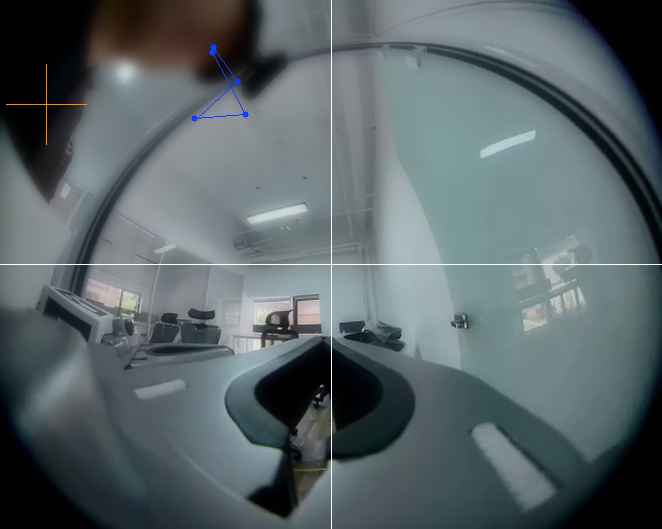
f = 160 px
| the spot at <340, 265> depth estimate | 4.00m |
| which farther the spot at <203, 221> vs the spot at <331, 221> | the spot at <331, 221> |
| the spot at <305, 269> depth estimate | 4.16m |
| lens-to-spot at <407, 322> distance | 1.72m |
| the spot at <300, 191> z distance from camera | 3.10m |
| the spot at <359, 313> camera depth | 3.56m |
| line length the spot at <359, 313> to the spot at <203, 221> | 4.20m |
